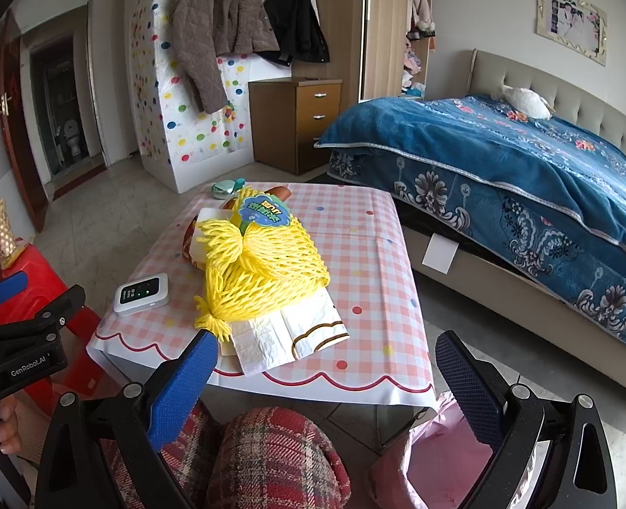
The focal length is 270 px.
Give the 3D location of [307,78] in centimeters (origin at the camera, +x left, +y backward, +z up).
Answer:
(4.9, -143.9, 109.7)

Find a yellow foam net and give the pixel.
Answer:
(262, 271)

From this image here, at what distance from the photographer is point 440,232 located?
661 millimetres

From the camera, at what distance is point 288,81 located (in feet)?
4.292

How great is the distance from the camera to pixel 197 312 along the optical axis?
331 mm

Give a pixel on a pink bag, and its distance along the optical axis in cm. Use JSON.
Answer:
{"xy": [428, 465], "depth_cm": 39.1}

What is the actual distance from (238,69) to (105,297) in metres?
1.460

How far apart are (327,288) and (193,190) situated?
1471 mm

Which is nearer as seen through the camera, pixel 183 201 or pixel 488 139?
pixel 488 139

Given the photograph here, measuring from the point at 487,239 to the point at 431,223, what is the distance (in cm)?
16.2

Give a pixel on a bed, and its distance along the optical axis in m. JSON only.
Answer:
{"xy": [521, 170], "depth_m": 0.434}

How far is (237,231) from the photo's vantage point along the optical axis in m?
0.266

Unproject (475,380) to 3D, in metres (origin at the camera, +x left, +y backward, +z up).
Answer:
(-0.054, -0.071, -0.042)

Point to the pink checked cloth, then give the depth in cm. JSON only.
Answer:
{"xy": [367, 267], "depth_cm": 39.9}

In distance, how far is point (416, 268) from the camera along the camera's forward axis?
76.1 centimetres

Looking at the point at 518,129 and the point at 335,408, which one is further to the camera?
the point at 518,129

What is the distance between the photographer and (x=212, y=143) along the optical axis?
1.499m

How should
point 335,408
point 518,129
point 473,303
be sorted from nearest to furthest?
point 335,408, point 473,303, point 518,129

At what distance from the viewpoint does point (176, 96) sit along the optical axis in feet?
3.835

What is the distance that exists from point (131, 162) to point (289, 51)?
188.0 centimetres

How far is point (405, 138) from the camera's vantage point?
1.805 feet
